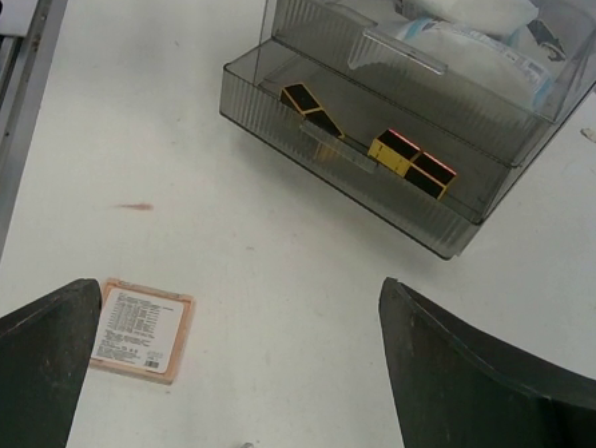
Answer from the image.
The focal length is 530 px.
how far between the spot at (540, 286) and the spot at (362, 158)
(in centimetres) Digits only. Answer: 22.1
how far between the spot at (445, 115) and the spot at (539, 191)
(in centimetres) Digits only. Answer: 21.3
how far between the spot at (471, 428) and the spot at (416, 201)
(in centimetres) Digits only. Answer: 34.9
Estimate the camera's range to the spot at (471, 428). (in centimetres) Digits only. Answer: 8.9
